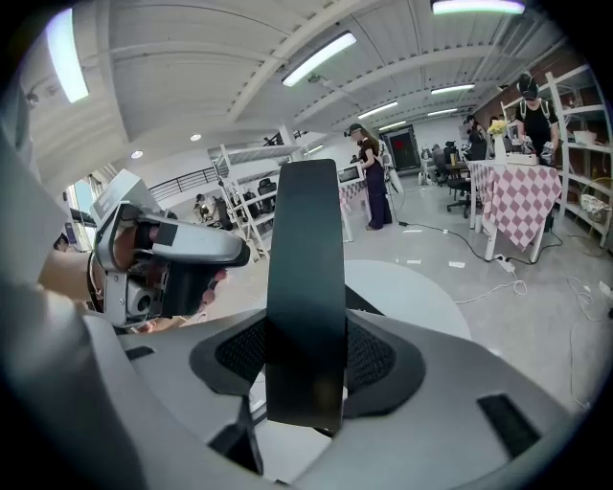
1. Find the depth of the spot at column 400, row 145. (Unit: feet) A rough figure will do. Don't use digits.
fifteen feet
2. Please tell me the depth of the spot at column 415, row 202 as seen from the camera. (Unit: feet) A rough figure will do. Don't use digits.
eight feet
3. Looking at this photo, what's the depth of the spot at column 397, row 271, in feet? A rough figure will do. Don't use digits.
one foot
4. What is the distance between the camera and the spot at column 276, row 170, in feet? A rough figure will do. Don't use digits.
nine feet
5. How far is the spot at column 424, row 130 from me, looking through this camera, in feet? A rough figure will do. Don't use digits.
twelve feet
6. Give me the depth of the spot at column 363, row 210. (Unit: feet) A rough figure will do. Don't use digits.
ten feet
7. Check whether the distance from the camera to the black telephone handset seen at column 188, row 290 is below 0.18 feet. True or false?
false
